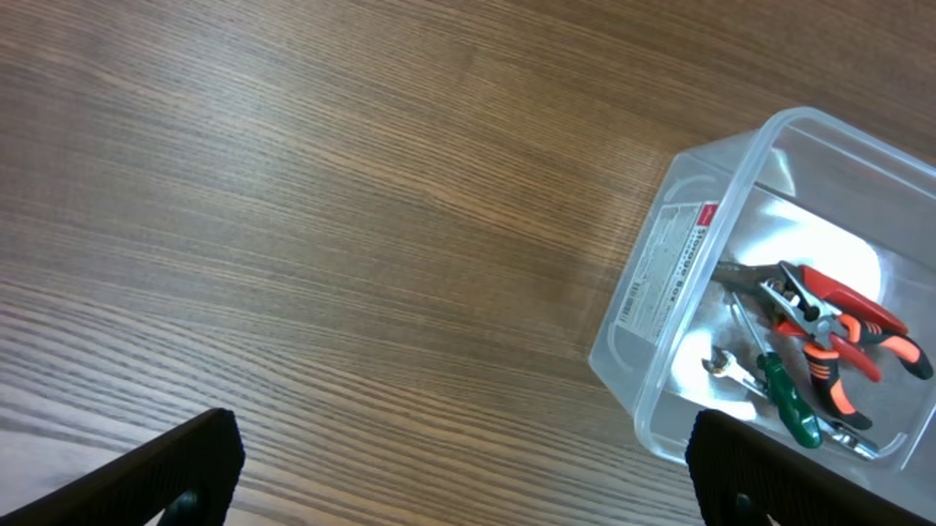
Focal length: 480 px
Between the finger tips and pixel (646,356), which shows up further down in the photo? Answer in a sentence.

The finger tips are further down in the photo.

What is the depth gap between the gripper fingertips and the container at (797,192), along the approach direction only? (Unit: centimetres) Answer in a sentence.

Ignoring sideways offset, the container at (797,192) is ahead of the fingertips along the tool axis by 25.4 cm.

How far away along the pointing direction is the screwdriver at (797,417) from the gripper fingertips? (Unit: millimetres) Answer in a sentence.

The approach-axis offset between the TCP and the screwdriver at (797,417) is 179 mm.

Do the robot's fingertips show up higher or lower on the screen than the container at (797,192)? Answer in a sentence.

The robot's fingertips are lower in the camera image.

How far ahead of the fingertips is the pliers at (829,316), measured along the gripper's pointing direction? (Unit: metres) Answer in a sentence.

To be level with the pliers at (829,316), the gripper must still advance 0.209 m.

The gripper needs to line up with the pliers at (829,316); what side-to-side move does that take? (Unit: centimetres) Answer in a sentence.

Lining my fingers up with the pliers at (829,316) takes a sideways move of 25.2 cm right.

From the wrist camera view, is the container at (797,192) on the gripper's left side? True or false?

False.

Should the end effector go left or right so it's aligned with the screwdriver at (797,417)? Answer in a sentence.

From the hand's current position, the screwdriver at (797,417) is to the right.

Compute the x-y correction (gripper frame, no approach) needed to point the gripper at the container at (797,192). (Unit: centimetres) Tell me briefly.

It's 23.4 cm right and 2.9 cm down.

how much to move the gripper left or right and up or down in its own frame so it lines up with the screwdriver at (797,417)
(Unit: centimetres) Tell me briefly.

It's 23.1 cm right and 16.9 cm down.

